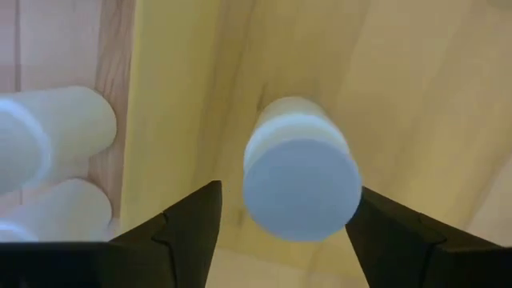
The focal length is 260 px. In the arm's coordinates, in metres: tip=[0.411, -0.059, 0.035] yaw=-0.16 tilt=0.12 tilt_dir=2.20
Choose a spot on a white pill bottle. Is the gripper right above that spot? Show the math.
White pill bottle: at (300, 188)
Where the gripper would land: (281, 189)
Gap right in the image ~ 0.005 m
Gap up in the image ~ 0.015 m
Image right, in the arm's axes = (cos(yaw), sin(yaw)) = (cos(-0.16), sin(-0.16)) = (0.987, -0.159)
Image up, in the arm's axes = (-sin(yaw), cos(yaw)) = (0.159, 0.987)
Move = gap right * image right + gap up * image up = 0.005 * (0.987, -0.159) + 0.015 * (0.159, 0.987) = (0.007, 0.014) m
Goal = tip + move = (0.411, -0.059) + (0.007, 0.014) = (0.418, -0.045) m
Distance to move = sqrt(0.007**2 + 0.014**2) = 0.016 m
Lined up (within 0.02 m)? 0.016 < 0.02, so yes
